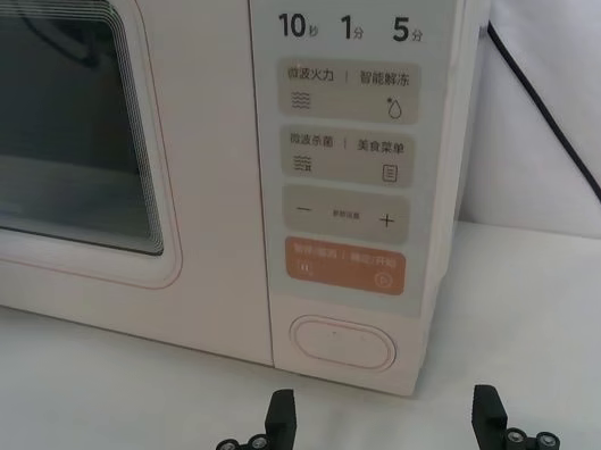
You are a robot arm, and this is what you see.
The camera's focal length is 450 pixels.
The estimate for the length of the orange key seen at (x=348, y=272) is six centimetres.
The direct distance between the control panel seen at (x=348, y=148) and the orange key seen at (x=348, y=272) works out to six centimetres.
